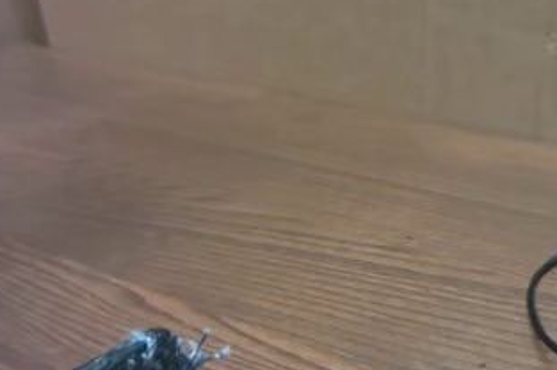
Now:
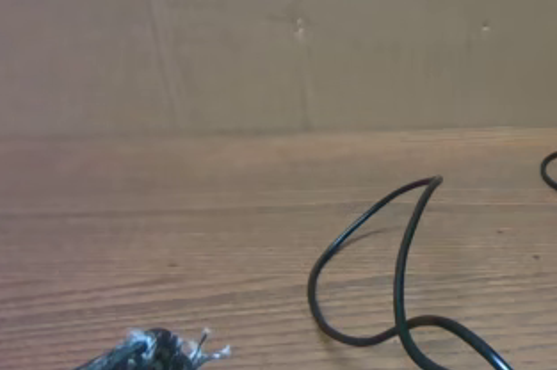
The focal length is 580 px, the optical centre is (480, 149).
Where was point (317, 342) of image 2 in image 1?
[533, 349]
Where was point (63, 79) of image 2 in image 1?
[342, 53]
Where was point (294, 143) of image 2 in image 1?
[522, 149]
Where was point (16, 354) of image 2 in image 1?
[286, 280]
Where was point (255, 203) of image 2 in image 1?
[483, 198]
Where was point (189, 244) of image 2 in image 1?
[424, 222]
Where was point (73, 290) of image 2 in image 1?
[330, 237]
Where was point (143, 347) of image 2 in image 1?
on the gripper
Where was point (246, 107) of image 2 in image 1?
[485, 106]
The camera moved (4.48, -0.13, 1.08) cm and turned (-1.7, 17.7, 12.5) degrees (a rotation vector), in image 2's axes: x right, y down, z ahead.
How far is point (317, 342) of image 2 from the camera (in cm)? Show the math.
Match in image 1: (533, 349)
Lens distortion: small
Corrected for the turn = (533, 349) rotated by (1.7, -17.7, -12.5) degrees = (394, 335)
Disparity in x = 394 - 317 = 77 px
Pixels from centre = 394 - 480 = -86 px
Depth = (focal length × move right - pixels from centre × move ahead) / disparity = (580 × 4.48 - (-86) × 1.08) / 77 = (2598.4 - (-92.88)) / 77 = 2691.28 / 77 = 35.0 cm
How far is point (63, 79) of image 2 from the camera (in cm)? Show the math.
Match in image 1: (342, 53)
Lens distortion: too large to triangulate
Depth by eye ≈ 61.5 cm
